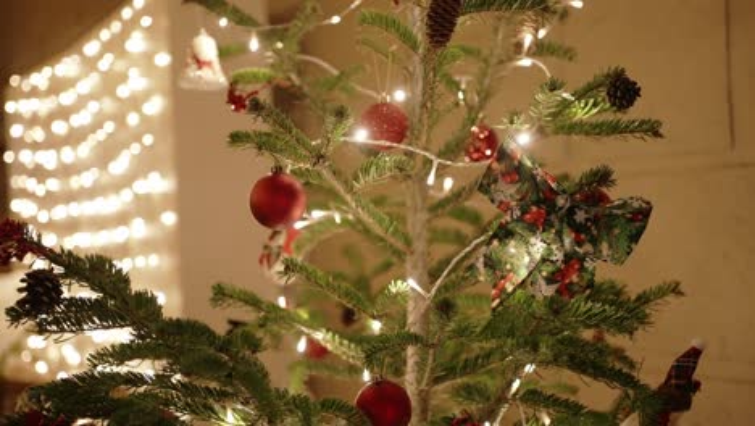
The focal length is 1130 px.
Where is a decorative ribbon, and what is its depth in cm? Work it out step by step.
Pixel: (552, 229)
Edges: (479, 189), (633, 247)
Size in pixels = √((633 − 479)² + (247 − 189)²) = 165 px
Real size ≈ 16.7 cm
Distance = focal length × real size / size in pixels = 1130 × 16.7 / 165 = 114.4 cm
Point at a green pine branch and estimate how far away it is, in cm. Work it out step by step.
Pixel: (610, 128)
Edges: (549, 128), (660, 128)
Size in pixels = 660 − 549 = 111 px
Real size ≈ 11.9 cm
Distance = focal length × real size / size in pixels = 1130 × 11.9 / 111 = 121.1 cm
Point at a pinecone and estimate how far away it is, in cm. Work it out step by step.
Pixel: (39, 292)
Edges: (25, 312), (54, 273)
Size in pixels = √((54 − 25)² + (312 − 273)²) = 49 px
Real size ≈ 4.4 cm
Distance = focal length × real size / size in pixels = 1130 × 4.4 / 49 = 101.5 cm
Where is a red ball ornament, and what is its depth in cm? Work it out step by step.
Pixel: (278, 200)
Edges: (252, 213), (302, 187)
Size in pixels = √((302 − 252)² + (213 − 187)²) = 56 px
Real size ≈ 6.3 cm
Distance = focal length × real size / size in pixels = 1130 × 6.3 / 56 = 127.1 cm
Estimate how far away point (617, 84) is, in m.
1.155
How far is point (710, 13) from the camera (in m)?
1.636
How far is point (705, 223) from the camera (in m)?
1.669
